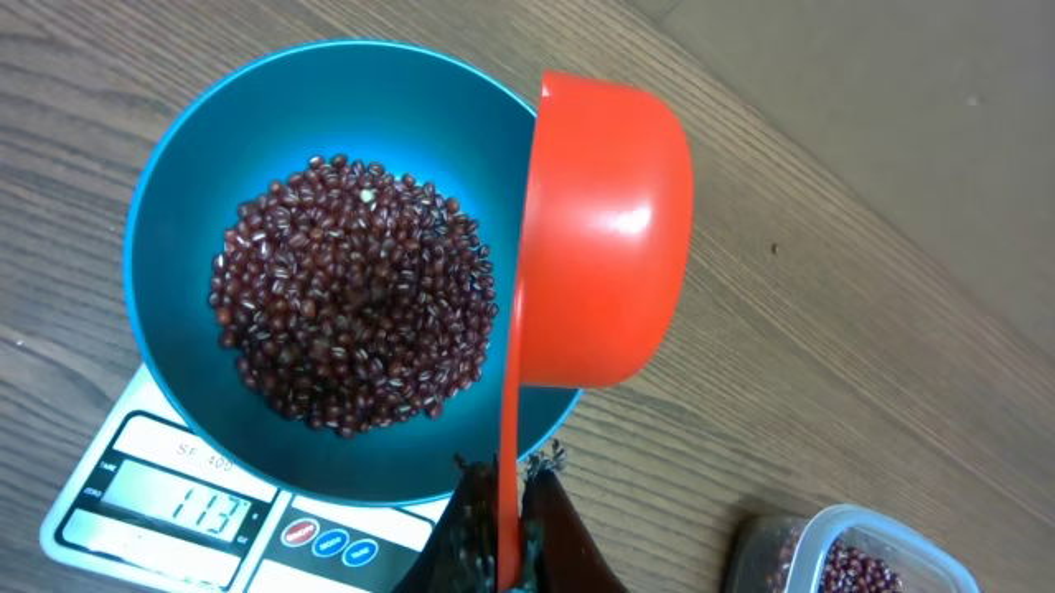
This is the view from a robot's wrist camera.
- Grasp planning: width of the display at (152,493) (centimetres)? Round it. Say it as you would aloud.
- Two centimetres
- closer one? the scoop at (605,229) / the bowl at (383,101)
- The scoop
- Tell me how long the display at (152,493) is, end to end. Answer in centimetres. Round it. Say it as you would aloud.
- Five centimetres
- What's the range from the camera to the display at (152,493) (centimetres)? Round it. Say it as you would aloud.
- Twenty-two centimetres
